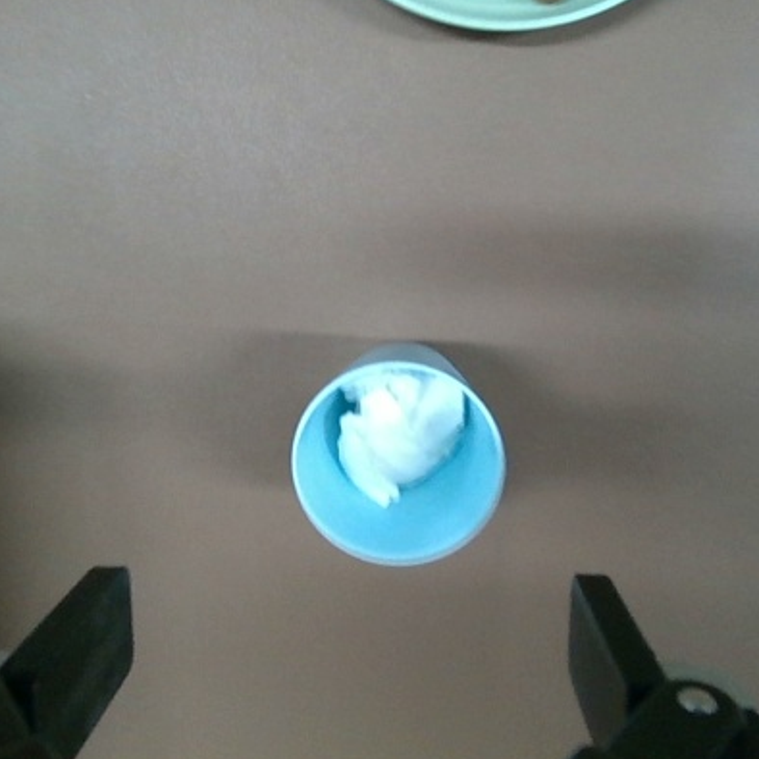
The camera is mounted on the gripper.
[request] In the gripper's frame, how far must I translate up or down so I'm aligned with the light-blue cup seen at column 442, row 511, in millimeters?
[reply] down: 21 millimeters
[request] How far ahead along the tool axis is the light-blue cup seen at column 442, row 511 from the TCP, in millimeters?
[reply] 132 millimeters
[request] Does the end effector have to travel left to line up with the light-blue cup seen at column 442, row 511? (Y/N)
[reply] N
